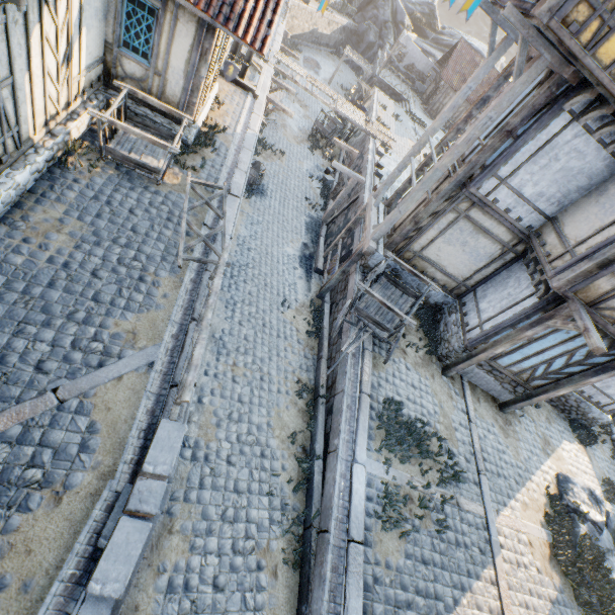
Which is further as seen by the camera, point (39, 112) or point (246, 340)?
point (246, 340)

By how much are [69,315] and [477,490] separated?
10.1 metres

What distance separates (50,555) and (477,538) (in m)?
8.29

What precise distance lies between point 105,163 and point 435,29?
5708 cm

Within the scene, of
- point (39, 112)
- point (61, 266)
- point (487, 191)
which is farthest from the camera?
point (487, 191)

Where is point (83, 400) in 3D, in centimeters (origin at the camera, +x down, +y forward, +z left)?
(145, 518, 352)

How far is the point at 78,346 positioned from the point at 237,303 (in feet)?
16.7

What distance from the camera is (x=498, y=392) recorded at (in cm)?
1091

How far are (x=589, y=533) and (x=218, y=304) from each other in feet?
41.3

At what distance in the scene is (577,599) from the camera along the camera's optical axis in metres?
7.98

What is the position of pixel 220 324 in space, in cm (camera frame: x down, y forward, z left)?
(47, 938, 251)

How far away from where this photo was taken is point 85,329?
574cm

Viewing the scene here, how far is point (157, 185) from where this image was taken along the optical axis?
27.6 ft

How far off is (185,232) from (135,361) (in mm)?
3592

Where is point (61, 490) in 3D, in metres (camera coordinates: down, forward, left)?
(2.49, 4.51, 3.35)

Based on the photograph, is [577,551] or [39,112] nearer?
[39,112]

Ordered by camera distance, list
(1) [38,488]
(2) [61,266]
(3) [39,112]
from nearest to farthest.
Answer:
(1) [38,488] < (2) [61,266] < (3) [39,112]

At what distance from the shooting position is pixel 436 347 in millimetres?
10726

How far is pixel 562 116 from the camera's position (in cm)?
705

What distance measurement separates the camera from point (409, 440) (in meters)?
8.10

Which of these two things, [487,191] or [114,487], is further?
[487,191]

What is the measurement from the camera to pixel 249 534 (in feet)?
20.4

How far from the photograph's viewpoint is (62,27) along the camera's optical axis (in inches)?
246
